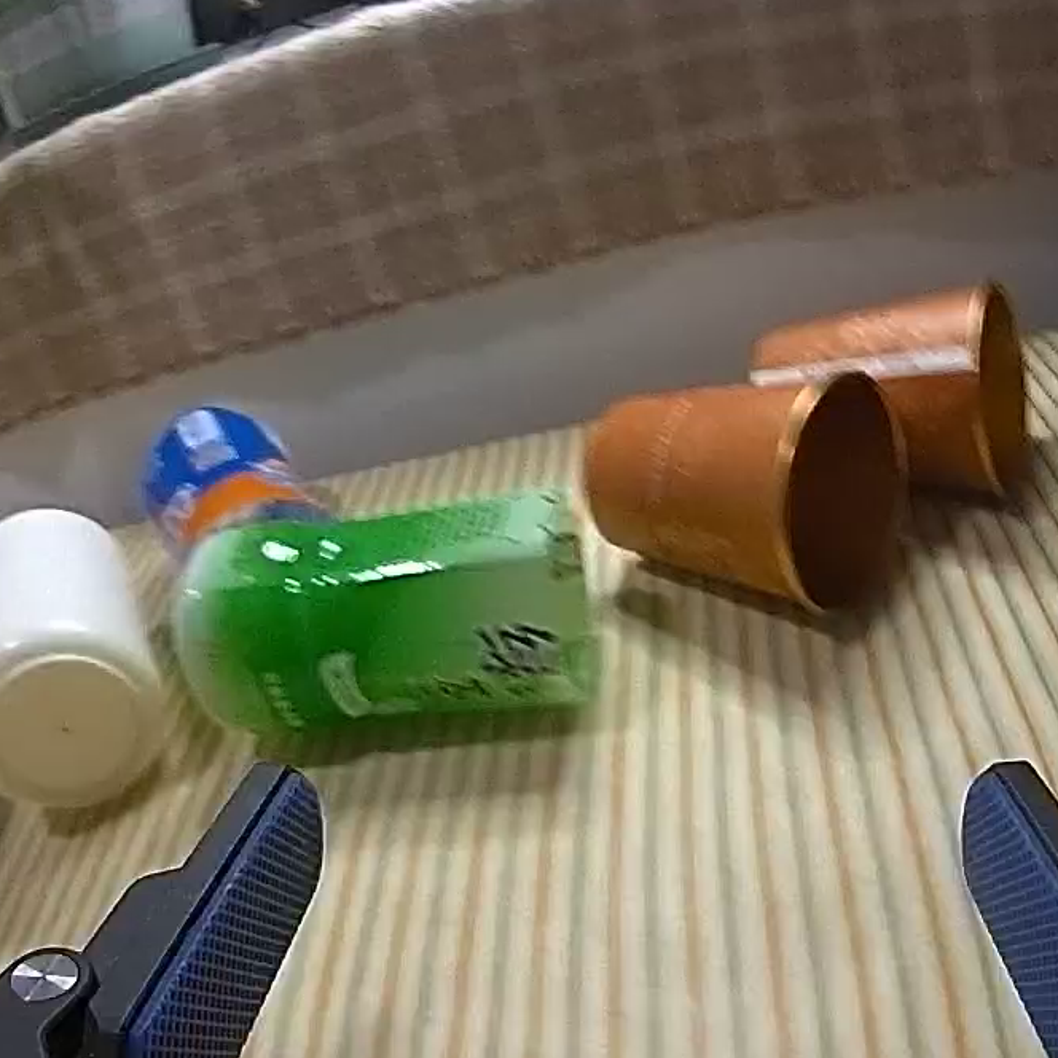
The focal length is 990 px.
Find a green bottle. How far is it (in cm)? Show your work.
Pixel: (303, 628)
Endpoints: (370, 519), (392, 713)
Span in pixels = √((392 - 370)² + (713 - 519)²) = 195 px
Actual span ≈ 5.5 cm
Depth = focal length × actual span / span in pixels = 990 × 5.5 / 195 = 27.9 cm
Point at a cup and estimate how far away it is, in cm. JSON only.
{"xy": [781, 491], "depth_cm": 25.3}
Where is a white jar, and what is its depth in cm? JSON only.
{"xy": [64, 692], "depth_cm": 25.3}
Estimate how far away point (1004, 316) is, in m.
0.319
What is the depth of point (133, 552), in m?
0.424
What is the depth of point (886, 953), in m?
0.192
